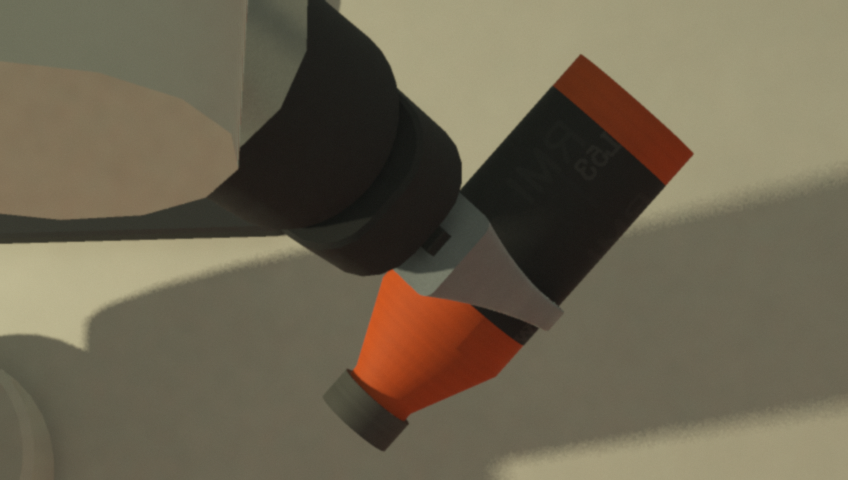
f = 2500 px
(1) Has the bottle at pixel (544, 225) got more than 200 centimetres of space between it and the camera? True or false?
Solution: false
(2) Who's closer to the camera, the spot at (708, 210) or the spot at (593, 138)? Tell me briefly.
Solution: The spot at (593, 138) is nearer.
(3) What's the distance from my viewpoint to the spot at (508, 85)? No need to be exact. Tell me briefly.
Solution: Somewhere near 123 centimetres.
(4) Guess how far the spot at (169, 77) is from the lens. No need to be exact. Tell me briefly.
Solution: About 58 centimetres from the camera.
